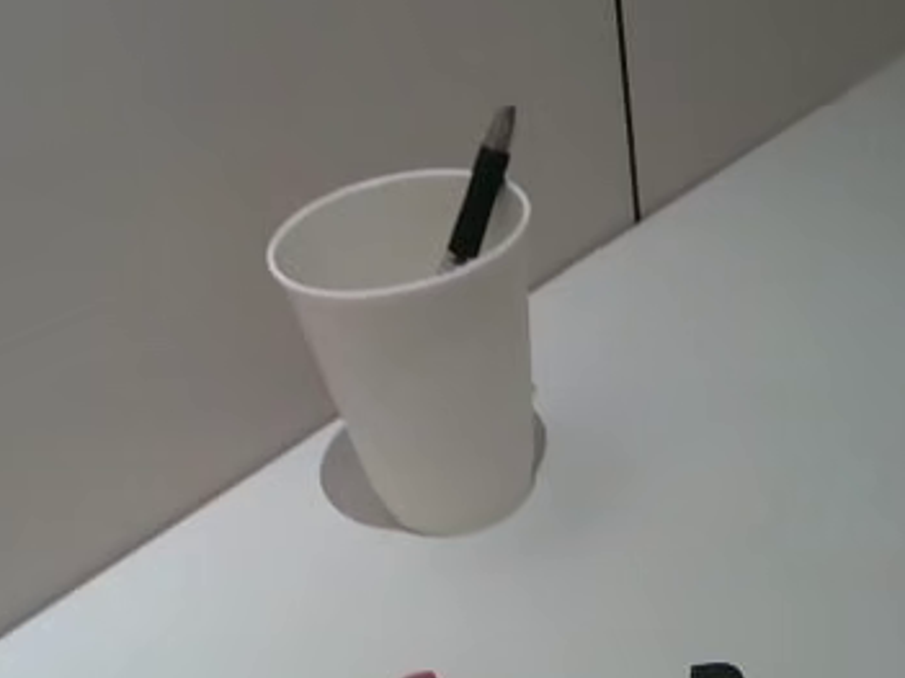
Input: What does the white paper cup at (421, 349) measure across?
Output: That'd be about 73 millimetres.
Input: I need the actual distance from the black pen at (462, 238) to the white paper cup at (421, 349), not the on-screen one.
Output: ~51 millimetres
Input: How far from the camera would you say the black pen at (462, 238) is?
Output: Roughly 352 millimetres.
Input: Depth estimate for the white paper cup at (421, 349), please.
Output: 321 millimetres from the camera.
